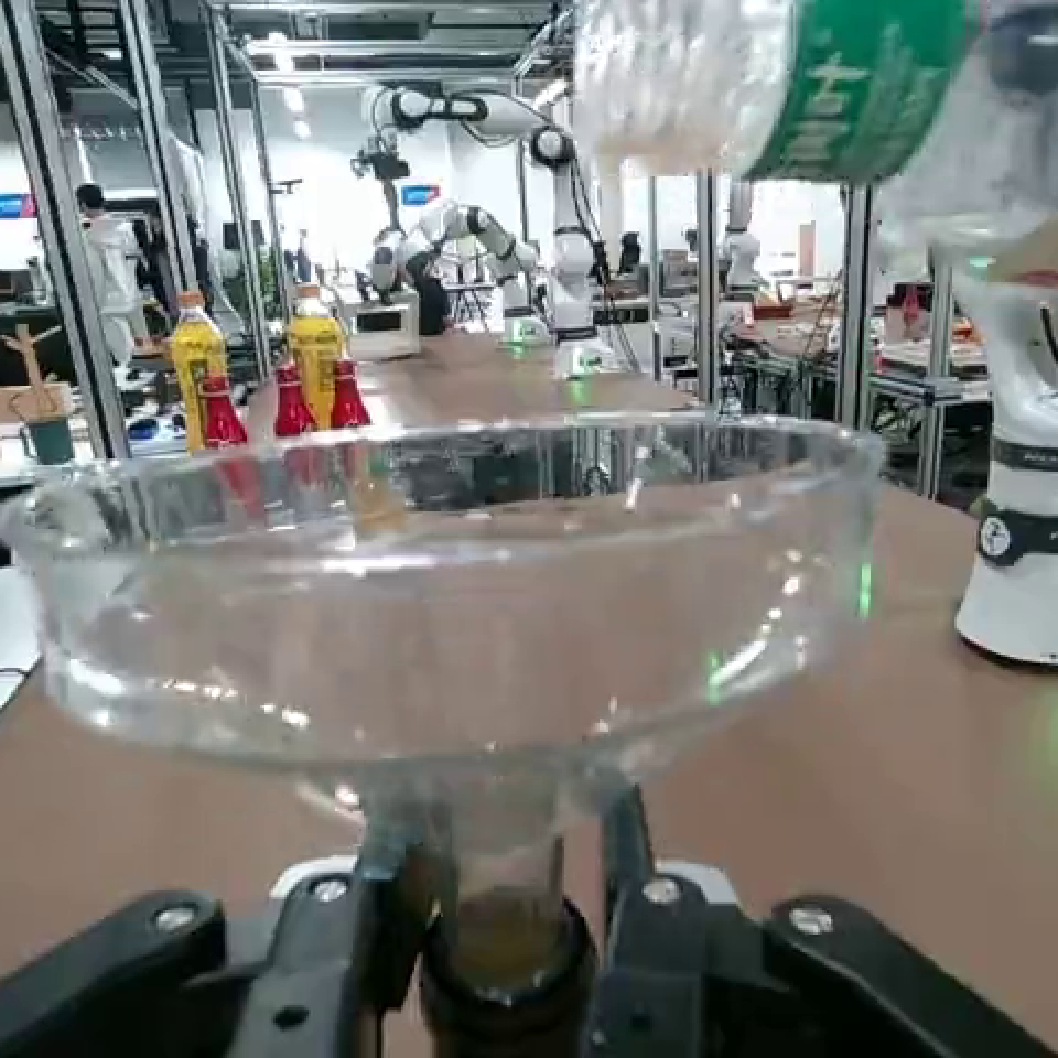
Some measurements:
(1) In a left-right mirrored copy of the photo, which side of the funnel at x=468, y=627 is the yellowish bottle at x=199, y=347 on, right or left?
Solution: right
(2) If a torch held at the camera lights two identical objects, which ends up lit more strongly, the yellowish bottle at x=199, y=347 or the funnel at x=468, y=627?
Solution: the funnel
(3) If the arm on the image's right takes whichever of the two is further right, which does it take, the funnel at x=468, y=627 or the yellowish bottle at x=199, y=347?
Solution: the funnel
